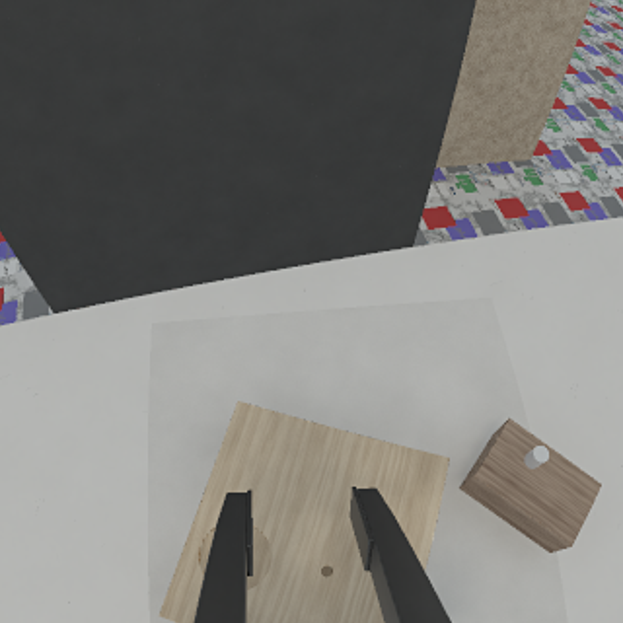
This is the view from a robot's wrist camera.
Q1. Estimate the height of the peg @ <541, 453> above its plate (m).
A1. 0.012 metres

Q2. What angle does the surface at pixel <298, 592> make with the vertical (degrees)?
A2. 90 deg

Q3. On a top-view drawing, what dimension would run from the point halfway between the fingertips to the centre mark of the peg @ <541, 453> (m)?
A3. 0.134 metres

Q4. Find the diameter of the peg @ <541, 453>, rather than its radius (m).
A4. 0.010 metres

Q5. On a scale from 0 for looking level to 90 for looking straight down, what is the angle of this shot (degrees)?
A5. 58 deg

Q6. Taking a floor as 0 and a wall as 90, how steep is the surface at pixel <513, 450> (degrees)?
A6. 0 deg

